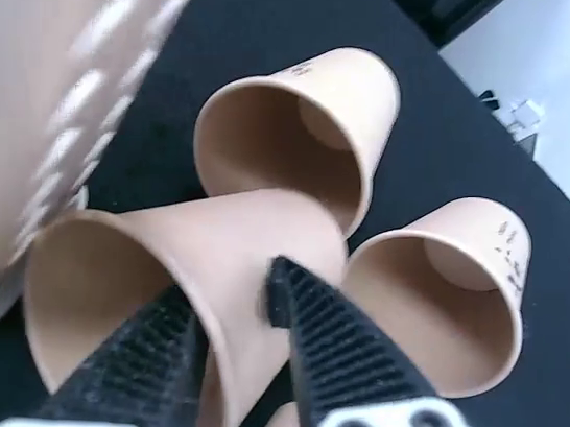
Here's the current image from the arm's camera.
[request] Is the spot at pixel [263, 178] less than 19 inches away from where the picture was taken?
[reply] yes
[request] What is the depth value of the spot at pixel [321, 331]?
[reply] 3.9 inches
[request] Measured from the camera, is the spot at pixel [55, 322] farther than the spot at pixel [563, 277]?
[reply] no
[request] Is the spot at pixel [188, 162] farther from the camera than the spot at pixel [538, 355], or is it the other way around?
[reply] the spot at pixel [538, 355]
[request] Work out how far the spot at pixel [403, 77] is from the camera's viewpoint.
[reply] 13.1 inches
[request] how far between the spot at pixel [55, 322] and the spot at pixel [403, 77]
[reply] 10.8 inches
